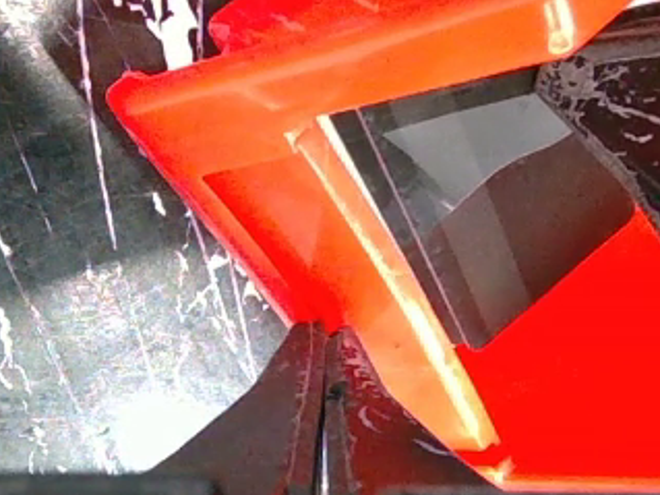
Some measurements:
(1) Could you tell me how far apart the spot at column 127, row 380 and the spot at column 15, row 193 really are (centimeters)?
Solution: 4.9cm
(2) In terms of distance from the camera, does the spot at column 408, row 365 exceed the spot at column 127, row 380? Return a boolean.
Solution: false
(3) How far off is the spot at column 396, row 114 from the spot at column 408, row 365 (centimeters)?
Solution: 5.9cm
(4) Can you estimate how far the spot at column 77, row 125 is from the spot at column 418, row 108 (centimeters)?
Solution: 7.5cm
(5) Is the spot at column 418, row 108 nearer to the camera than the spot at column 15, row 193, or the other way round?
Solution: the spot at column 15, row 193
